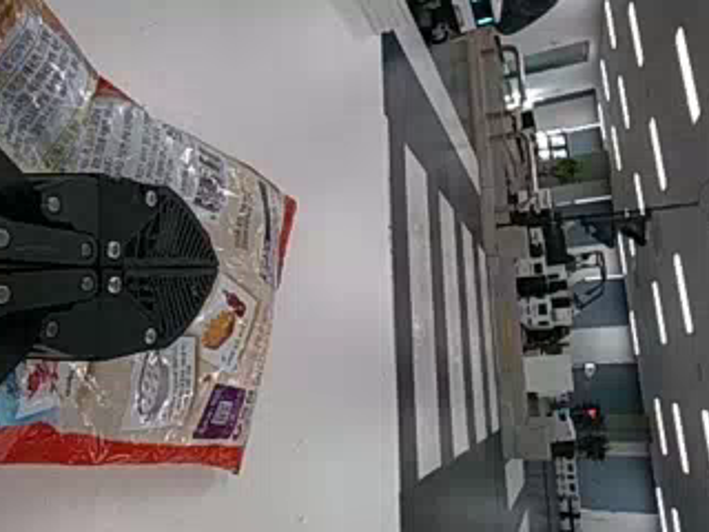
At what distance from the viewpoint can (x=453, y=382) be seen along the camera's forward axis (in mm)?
3975

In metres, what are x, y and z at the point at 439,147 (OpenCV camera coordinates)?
(0.800, -1.114, 4.506)

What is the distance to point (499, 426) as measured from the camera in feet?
19.195

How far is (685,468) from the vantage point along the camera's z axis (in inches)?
335.62

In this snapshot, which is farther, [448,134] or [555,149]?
[555,149]

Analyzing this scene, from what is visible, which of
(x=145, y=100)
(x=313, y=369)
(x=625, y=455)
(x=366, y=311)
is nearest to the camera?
(x=145, y=100)

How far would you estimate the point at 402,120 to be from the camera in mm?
3445

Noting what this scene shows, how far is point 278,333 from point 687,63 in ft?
24.336

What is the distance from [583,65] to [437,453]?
40.116 ft

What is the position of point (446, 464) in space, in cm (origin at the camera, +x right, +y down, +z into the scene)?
(67.3, 145.4, 351.2)

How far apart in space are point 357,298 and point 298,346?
0.419 ft

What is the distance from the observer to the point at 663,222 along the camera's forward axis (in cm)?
823.6

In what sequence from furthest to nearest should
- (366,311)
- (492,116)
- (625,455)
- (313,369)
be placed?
(625,455)
(492,116)
(366,311)
(313,369)

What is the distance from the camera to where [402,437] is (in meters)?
2.733

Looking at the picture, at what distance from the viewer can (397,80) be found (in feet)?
11.421

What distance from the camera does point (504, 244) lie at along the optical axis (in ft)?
21.828

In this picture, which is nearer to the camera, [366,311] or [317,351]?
[317,351]

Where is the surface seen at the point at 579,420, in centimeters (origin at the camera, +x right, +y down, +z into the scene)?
(612.1, 420.0, 1298.6)

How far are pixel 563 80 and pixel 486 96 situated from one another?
6.748 metres

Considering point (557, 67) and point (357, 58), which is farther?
point (557, 67)

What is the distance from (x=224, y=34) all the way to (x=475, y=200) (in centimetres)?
606.0

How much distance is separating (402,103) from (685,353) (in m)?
7.007

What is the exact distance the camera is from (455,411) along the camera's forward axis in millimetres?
3918
